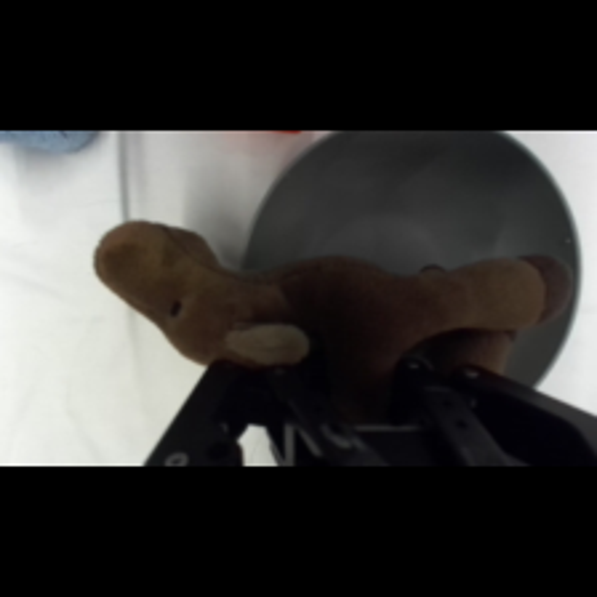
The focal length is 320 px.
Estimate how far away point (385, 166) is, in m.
0.19
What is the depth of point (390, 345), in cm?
11.9
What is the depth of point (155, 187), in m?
0.22
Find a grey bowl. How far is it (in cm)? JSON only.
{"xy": [401, 201], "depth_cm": 21.0}
